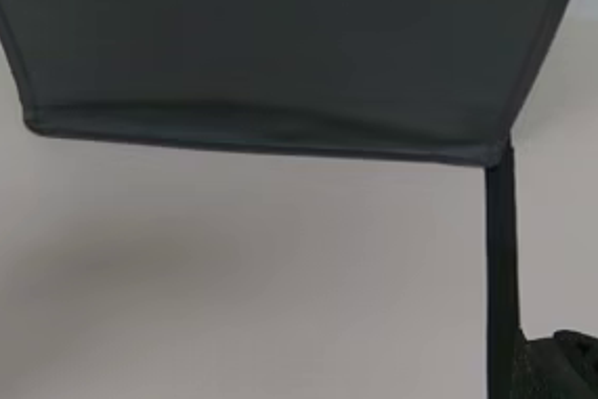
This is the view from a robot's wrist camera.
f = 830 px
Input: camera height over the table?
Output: 0.422 m
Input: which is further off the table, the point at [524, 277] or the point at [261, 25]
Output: The point at [261, 25]
